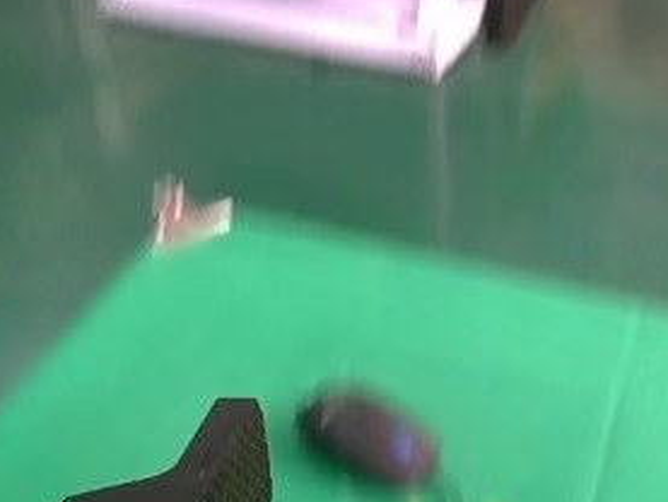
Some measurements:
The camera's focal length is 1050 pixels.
Looking at this photo, would you say the spot at [309, 213] is nearer to the camera than the spot at [604, 104]?
Answer:
yes
The spot at [587, 182]: more than 0.99 m from the lens or not?
Answer:
yes
Does the spot at [437, 189] appear deeper in the image than the spot at [645, 440]?
Answer:
yes
is the camera less than 6.3 m away from the spot at [408, 119]
Answer:
yes
Distance from camera to the spot at [430, 201]: does it exceed 3 m?
Answer:
no
How much is the distance from the spot at [645, 440] to the spot at [408, 119] (m)? Digits only.
Answer:
2.01
